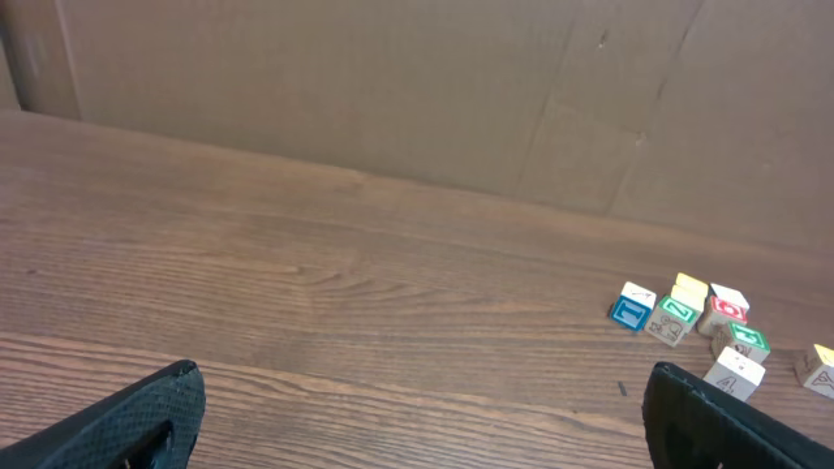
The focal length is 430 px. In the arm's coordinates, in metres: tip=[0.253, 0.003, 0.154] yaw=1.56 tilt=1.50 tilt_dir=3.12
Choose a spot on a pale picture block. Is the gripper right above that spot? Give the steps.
Pale picture block: pixel (736, 373)
Going straight down, the gripper lands: below the image
Gap right in the image ≈ 0.285 m
Gap up in the image ≈ 0.168 m
Image right, in the arm's axes = (cos(yaw), sin(yaw)) = (cos(1.56), sin(1.56)) = (0.011, 1.000)
Image up, in the arm's axes = (-sin(yaw), cos(yaw)) = (-1.000, 0.011)
Move = gap right × image right + gap up × image up = 0.285 × (0.011, 1.000) + 0.168 × (-1.000, 0.011) = (-0.165, 0.287) m
New position = tip + move = (0.253, 0.003) + (-0.165, 0.287) = (0.088, 0.290) m
Distance to move = √((-0.165)² + 0.287²) = 0.331 m
Lined up (within 0.02 m)? 0.331 ≥ 0.02, so no
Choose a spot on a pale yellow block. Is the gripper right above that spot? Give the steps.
Pale yellow block: pixel (684, 280)
Going straight down, the gripper lands: below the image
Gap right in the image ≈ 0.310 m
Gap up in the image ≈ 0.292 m
Image right, in the arm's axes = (cos(yaw), sin(yaw)) = (cos(1.56), sin(1.56)) = (0.011, 1.000)
Image up, in the arm's axes = (-sin(yaw), cos(yaw)) = (-1.000, 0.011)
Move = gap right × image right + gap up × image up = 0.310 × (0.011, 1.000) + 0.292 × (-1.000, 0.011) = (-0.289, 0.313) m
New position = tip + move = (0.253, 0.003) + (-0.289, 0.313) = (-0.036, 0.316) m
Distance to move = √((-0.289)² + 0.313²) = 0.426 m
Lined up (within 0.02 m)? 0.426 ≥ 0.02, so no
